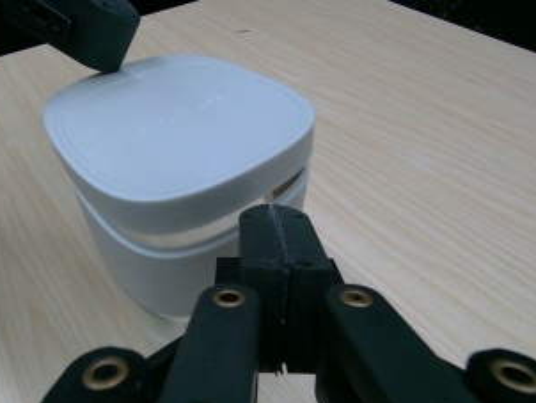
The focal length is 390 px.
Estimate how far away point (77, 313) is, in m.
0.204
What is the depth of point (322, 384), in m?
0.077
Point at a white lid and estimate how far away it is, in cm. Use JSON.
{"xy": [181, 134], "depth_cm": 11.9}
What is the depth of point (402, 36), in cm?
43.7
